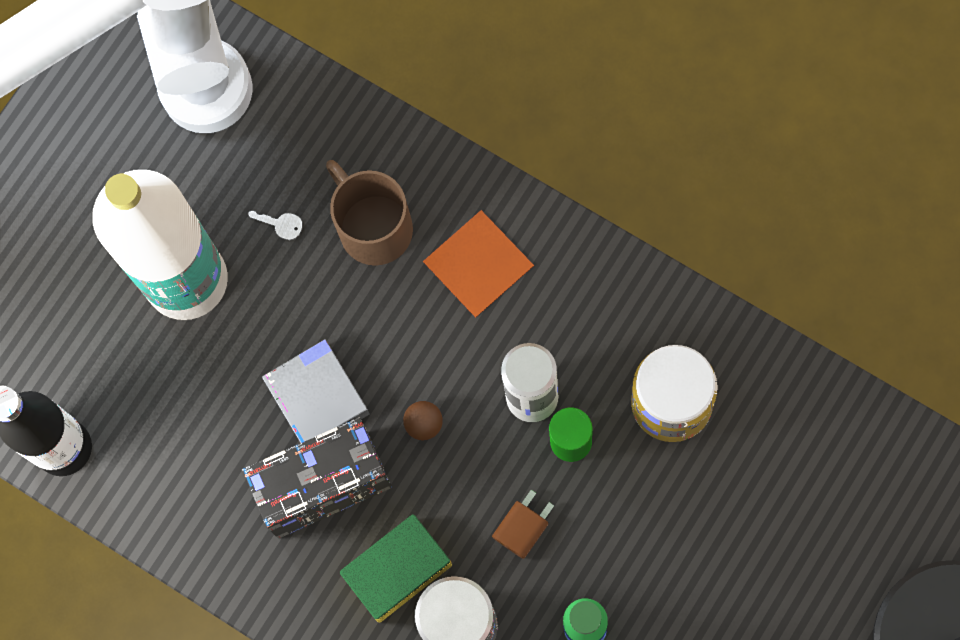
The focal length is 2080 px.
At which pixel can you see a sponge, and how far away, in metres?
(396, 568), 2.050 metres

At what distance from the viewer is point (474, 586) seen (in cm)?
196.6

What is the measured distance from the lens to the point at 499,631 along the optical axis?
6.771ft

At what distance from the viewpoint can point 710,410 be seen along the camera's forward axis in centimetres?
203.1

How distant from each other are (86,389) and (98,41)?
0.383 meters

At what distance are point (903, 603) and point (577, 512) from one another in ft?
1.090

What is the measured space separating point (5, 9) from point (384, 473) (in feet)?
4.996

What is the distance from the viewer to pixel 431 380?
212.9 centimetres

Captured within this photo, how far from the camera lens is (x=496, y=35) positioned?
10.502ft

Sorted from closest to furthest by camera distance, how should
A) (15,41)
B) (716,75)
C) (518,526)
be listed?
1. (15,41)
2. (518,526)
3. (716,75)

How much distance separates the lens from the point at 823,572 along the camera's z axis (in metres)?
2.062

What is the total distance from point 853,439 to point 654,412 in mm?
226

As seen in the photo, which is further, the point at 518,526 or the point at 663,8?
the point at 663,8

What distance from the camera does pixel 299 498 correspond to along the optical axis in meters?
2.024

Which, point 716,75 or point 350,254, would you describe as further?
point 716,75

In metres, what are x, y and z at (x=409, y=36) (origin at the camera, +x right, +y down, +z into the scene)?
(-0.109, -0.438, 3.208)

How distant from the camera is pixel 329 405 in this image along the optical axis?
210.0 cm

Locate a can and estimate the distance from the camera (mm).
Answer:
(530, 382), 1986 mm

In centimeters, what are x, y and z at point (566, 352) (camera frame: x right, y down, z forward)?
(8.9, 3.3, 212.9)
